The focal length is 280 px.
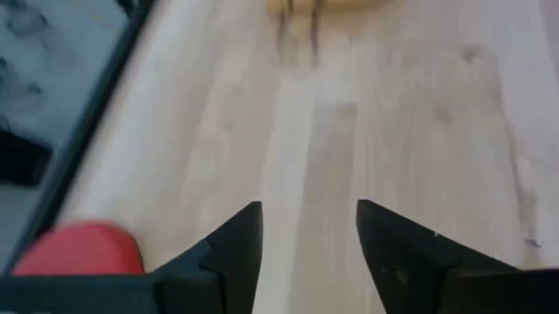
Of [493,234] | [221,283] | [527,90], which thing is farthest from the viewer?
[527,90]

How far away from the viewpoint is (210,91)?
1.216 feet

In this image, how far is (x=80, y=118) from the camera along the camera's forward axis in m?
0.382

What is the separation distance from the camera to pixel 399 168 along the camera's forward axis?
0.273m

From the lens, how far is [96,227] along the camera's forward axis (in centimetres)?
29.9

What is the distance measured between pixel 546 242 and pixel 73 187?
0.496m

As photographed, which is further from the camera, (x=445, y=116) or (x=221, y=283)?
(x=445, y=116)

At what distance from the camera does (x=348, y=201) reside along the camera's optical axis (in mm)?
272

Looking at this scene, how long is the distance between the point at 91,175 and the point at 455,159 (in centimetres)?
42.0

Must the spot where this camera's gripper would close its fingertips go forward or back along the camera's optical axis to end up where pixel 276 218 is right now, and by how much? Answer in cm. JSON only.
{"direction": "forward", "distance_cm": 17.3}

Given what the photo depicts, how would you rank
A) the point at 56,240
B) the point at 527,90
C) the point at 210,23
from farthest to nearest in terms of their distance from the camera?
the point at 210,23
the point at 56,240
the point at 527,90

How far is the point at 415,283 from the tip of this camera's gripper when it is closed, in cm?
4.8

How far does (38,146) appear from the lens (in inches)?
60.93

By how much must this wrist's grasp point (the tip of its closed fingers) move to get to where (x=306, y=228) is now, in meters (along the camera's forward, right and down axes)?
(0.161, 0.013, 0.047)

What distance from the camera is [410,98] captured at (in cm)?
30.0

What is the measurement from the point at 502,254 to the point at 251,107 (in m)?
0.283

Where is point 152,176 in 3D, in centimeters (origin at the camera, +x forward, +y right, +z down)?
(33.8, -15.5, 2.0)

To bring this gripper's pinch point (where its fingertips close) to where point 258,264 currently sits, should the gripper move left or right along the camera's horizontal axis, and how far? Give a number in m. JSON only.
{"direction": "left", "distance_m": 0.018}

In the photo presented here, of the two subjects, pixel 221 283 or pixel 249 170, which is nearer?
pixel 221 283

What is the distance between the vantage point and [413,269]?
2.69 inches

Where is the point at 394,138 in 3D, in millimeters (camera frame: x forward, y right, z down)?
(287, 114, -22)

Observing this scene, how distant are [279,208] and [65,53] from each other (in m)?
2.226

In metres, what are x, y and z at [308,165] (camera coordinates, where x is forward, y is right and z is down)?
(0.297, 0.028, 0.006)

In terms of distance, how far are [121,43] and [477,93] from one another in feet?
1.595

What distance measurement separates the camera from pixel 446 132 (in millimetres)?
277

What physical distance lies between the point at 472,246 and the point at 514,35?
23.6cm

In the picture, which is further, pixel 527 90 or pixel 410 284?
pixel 527 90
